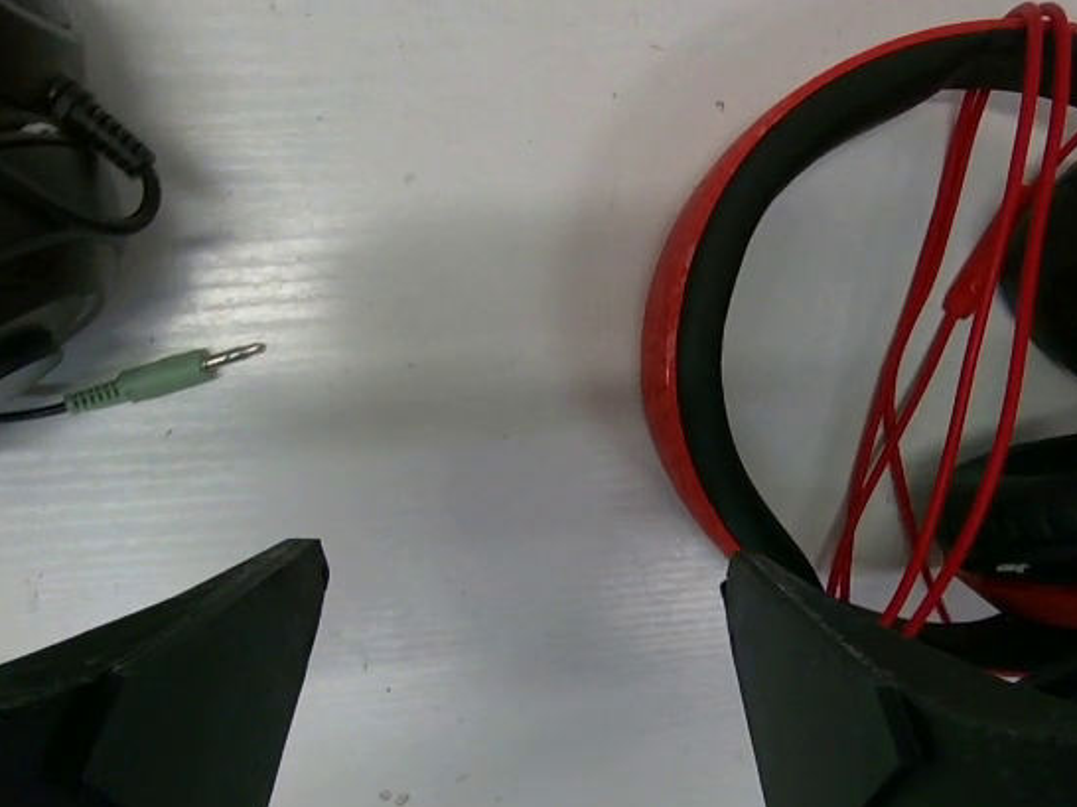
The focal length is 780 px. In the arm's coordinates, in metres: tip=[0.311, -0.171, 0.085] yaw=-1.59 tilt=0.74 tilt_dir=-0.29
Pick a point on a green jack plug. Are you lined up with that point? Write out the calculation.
Green jack plug: pixel (166, 373)
Going straight down, the gripper lands at: (468, 491)
Gap right in the image ≈ -0.076 m
Gap up in the image ≈ 0.035 m
Image right, in the arm's axes = (cos(yaw), sin(yaw)) = (cos(-1.59), sin(-1.59)) = (-0.019, -1.000)
Image up, in the arm's axes = (-sin(yaw), cos(yaw)) = (1.000, -0.019)
Move = gap right × image right + gap up × image up = -0.076 × (-0.019, -1.000) + 0.035 × (1.000, -0.019) = (0.036, 0.075) m
New position = tip + move = (0.311, -0.171) + (0.036, 0.075) = (0.347, -0.096) m
Length of the move = √(0.036² + 0.075²) = 0.083 m
Lined up (within 0.02 m)? 0.083 ≥ 0.02, so no
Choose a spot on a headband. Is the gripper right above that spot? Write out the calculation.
Headband: pixel (693, 373)
Going straight down, the gripper lands at: (468, 491)
Gap right in the image ≈ 0.048 m
Gap up in the image ≈ 0.036 m
Image right, in the arm's axes = (cos(yaw), sin(yaw)) = (cos(-1.59), sin(-1.59)) = (-0.019, -1.000)
Image up, in the arm's axes = (-sin(yaw), cos(yaw)) = (1.000, -0.019)
Move = gap right × image right + gap up × image up = 0.048 × (-0.019, -1.000) + 0.036 × (1.000, -0.019) = (0.035, -0.049) m
New position = tip + move = (0.311, -0.171) + (0.035, -0.049) = (0.346, -0.220) m
Length of the move = √(0.035² + (-0.049)²) = 0.060 m
Lined up (within 0.02 m)? 0.060 ≥ 0.02, so no
